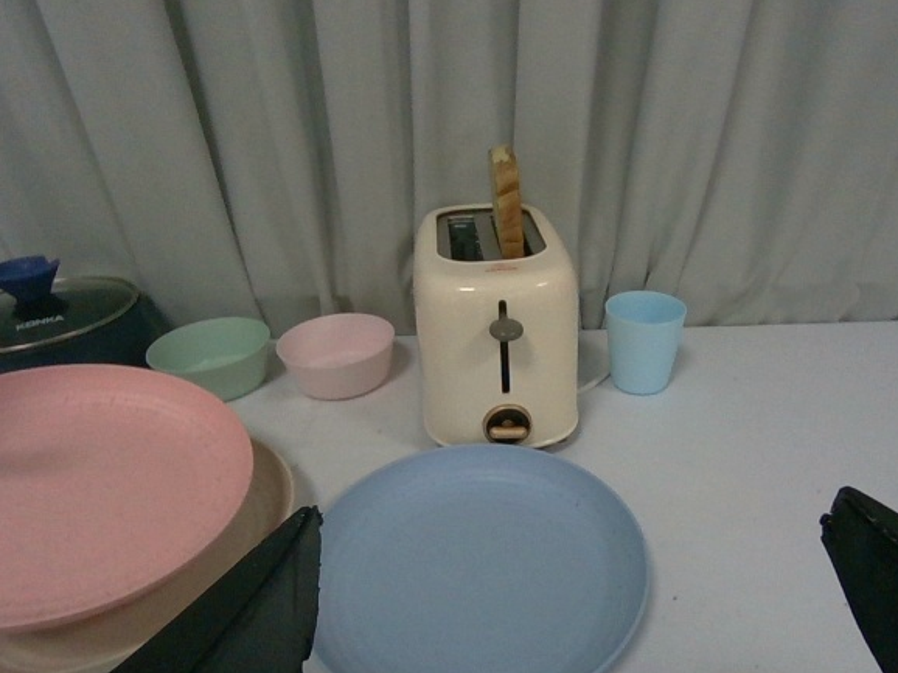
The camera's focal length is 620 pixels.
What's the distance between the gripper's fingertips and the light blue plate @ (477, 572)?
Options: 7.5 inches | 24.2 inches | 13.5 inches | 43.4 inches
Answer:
13.5 inches
